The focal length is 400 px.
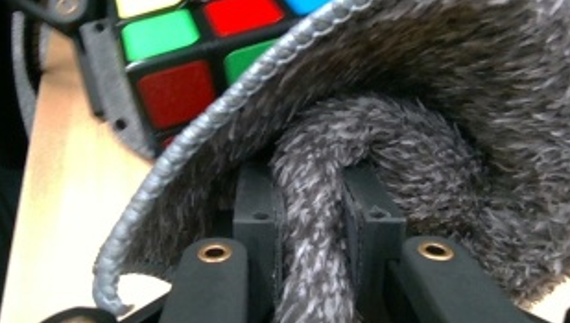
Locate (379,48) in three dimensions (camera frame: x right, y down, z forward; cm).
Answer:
(1.8, -2.1, 7.7)

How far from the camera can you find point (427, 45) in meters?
0.078

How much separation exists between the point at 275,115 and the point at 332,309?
3.8 centimetres

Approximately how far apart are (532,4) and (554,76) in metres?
0.016

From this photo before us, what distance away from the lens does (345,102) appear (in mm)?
87

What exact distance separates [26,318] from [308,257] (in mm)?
164

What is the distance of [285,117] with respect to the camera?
83mm

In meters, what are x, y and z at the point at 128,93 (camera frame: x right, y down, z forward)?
(-0.040, -0.017, 0.100)

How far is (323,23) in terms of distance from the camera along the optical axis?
6.8 cm

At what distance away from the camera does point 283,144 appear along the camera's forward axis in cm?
8.6

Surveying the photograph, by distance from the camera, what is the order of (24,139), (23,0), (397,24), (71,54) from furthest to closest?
(24,139) → (71,54) → (23,0) → (397,24)

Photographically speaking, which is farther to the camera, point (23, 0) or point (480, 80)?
point (23, 0)

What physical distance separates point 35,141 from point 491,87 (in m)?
0.254

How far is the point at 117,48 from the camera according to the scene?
0.100 metres

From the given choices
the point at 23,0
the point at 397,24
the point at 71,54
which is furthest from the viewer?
the point at 71,54

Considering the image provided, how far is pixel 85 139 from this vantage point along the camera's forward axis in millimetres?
247

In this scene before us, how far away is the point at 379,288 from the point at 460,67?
4.7 cm

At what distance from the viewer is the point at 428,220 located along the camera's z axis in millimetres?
99

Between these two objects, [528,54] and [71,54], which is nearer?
[528,54]

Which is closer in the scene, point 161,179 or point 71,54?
point 161,179

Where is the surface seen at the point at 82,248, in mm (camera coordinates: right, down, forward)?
(-103, 44, 198)

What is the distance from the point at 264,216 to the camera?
0.073 meters

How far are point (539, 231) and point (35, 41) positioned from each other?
0.302 meters
